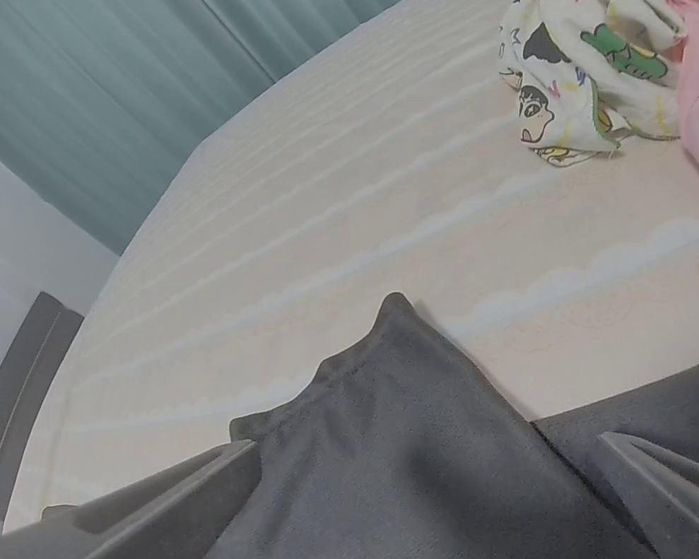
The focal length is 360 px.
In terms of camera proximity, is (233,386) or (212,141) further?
(212,141)

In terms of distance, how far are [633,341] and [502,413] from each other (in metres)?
0.057

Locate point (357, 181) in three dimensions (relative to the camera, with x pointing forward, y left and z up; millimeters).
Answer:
(317, -6, 86)

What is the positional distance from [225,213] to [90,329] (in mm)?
503

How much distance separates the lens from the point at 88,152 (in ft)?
6.104

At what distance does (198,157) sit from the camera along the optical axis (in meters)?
1.120

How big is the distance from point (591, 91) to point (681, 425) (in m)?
0.162

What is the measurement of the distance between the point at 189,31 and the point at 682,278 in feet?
5.828

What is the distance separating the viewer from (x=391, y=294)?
194mm

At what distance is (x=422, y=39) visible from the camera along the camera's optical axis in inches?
19.22

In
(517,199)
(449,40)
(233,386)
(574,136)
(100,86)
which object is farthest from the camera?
(100,86)

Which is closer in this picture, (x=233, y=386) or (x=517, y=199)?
(x=517, y=199)

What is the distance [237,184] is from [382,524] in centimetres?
54.4

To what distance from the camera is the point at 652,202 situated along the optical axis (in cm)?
13.1

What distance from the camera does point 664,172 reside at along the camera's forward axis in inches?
5.28

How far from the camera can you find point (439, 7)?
0.569 meters

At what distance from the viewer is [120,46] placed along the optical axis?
138.0 centimetres

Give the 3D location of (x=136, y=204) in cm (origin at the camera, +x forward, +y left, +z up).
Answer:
(214.5, 133.7, 44.4)

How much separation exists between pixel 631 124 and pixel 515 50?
0.112 meters

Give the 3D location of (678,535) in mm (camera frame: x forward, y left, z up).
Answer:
(46, -62, -53)

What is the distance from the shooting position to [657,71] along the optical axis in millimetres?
129

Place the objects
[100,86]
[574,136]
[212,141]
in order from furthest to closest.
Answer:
[100,86] > [212,141] > [574,136]

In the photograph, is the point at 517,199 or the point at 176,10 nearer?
the point at 517,199
